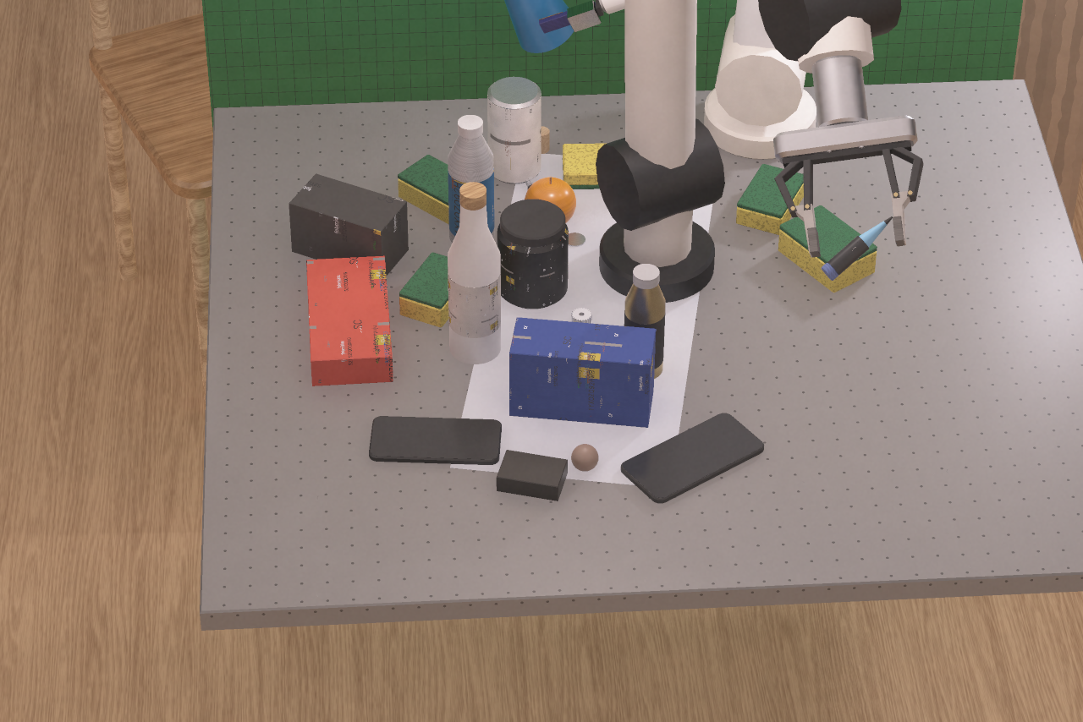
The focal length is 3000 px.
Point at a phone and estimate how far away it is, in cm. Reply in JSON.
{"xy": [435, 440], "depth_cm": 336.1}
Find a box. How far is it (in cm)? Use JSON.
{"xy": [581, 372], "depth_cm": 334.9}
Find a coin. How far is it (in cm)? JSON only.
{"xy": [576, 239], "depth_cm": 364.7}
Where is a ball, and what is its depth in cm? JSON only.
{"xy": [585, 457], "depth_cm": 331.6}
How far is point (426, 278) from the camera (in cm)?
353.7
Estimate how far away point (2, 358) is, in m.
4.777
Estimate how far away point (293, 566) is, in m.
3.222
